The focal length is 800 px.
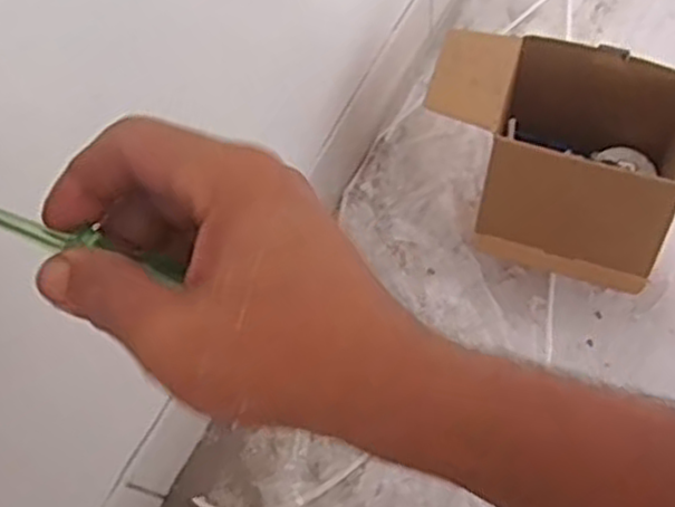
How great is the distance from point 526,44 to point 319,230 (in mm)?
445

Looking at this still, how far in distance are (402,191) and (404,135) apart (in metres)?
0.06

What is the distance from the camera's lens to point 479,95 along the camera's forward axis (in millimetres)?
603

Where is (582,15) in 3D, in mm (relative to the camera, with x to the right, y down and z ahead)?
(254, -247, 810)

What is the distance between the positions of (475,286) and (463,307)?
0.02 m

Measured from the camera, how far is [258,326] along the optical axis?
0.23 metres

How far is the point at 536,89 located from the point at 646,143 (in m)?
0.11

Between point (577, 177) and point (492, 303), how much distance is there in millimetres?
152

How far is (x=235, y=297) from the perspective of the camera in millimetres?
231

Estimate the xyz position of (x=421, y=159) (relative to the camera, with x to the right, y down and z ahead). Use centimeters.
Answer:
(8.1, -9.0, 76.6)

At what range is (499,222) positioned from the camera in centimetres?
63.6

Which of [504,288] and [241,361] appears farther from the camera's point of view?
[504,288]

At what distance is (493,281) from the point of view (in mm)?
701

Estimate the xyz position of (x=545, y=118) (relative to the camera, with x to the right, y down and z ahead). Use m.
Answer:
(0.180, -0.117, 0.681)

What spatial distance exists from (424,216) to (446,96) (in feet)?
0.54

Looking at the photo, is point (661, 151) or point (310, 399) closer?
point (310, 399)

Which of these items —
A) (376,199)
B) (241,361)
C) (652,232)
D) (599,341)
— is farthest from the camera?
(376,199)

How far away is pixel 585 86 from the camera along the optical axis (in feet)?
2.10

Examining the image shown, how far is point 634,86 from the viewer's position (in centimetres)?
62.7

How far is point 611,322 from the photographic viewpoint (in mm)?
676

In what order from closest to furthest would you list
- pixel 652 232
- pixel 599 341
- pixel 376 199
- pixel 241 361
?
pixel 241 361
pixel 652 232
pixel 599 341
pixel 376 199

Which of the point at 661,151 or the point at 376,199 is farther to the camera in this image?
the point at 376,199

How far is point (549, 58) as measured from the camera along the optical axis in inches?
24.79
